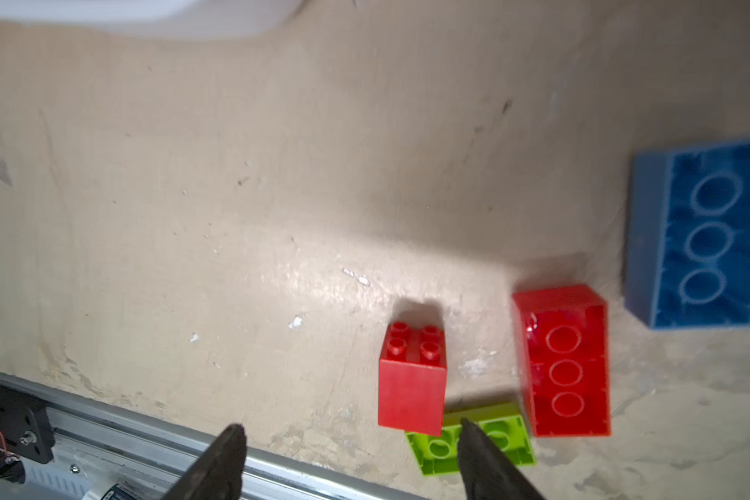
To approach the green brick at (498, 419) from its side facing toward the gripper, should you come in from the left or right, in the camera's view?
left

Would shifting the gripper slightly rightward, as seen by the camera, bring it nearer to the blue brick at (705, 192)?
yes

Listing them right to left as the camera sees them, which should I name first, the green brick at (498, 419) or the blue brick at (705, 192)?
the blue brick

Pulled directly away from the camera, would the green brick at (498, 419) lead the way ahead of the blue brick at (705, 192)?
yes

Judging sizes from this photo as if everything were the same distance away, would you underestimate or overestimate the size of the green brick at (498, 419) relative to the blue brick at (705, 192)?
underestimate

